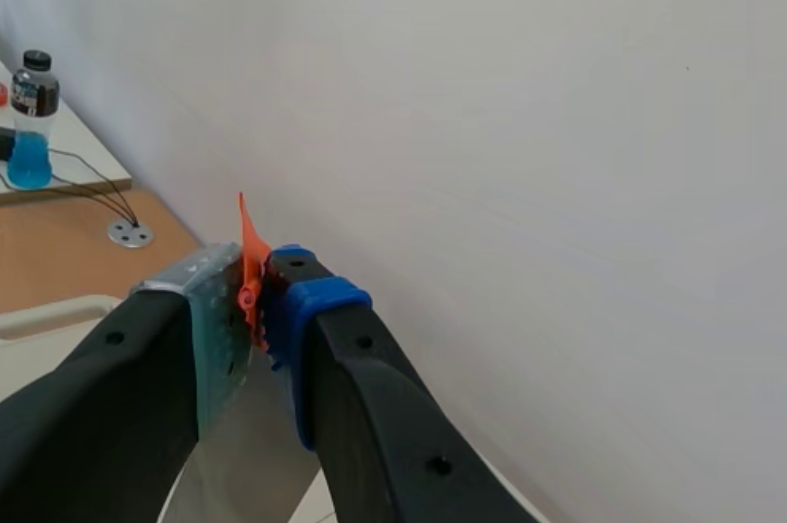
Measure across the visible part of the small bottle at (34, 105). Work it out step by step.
True size ≈ 22.4 cm
Opposite edges: (31, 188), (37, 51)
Size in the image = √((37 - 31)² + (188 - 51)²) = 137 px
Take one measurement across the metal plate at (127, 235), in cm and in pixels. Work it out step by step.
True size ≈ 7.4 cm
Opposite edges: (108, 230), (153, 238)
Size in the image = √((153 - 108)² + (238 - 230)²) = 46 px
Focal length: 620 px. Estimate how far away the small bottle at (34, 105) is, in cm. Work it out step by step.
Depth = focal length · true size / size in the image = 620 · 22.4 / 137 = 101.4 cm
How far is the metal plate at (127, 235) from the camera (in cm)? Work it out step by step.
Depth = focal length · true size / size in the image = 620 · 7.4 / 46 = 99.7 cm
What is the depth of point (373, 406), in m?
0.074
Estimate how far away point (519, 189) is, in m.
0.640
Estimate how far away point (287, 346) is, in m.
0.110
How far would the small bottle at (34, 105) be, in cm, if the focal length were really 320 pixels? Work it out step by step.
Depth = focal length · true size / size in the image = 320 · 22.4 / 137 = 52.3 cm
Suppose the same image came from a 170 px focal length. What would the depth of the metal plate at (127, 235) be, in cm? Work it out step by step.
Depth = focal length · true size / size in the image = 170 · 7.4 / 46 = 27.3 cm
